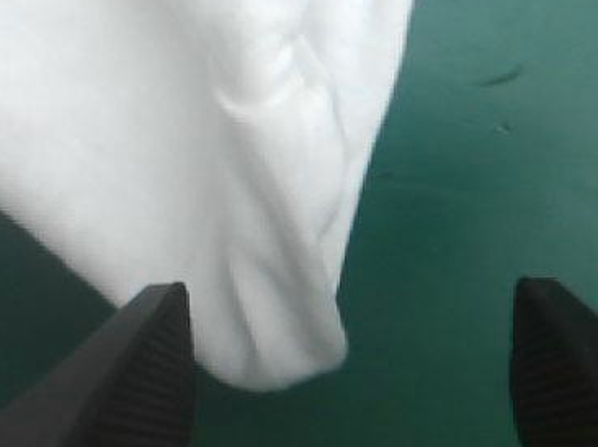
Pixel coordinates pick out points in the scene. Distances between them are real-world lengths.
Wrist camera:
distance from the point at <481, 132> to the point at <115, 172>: 75mm
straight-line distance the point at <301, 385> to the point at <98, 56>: 81mm
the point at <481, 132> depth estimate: 165mm
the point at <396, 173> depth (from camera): 167mm
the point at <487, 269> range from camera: 173mm
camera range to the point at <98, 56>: 156mm
